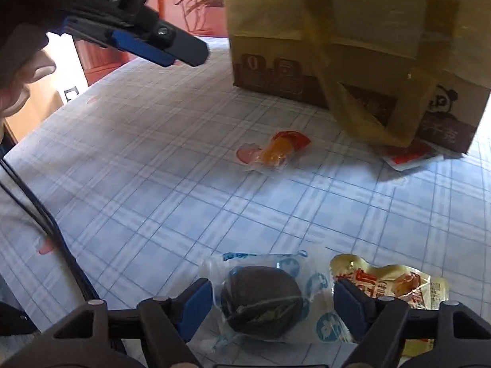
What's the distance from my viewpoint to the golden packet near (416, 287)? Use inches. Roughly 6.5in from the viewpoint.
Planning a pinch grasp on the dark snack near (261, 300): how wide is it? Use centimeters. Something like 3.8cm.
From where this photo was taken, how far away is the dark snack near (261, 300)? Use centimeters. That's 12.8cm.
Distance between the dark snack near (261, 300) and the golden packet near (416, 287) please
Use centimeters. Estimated: 10.3cm.
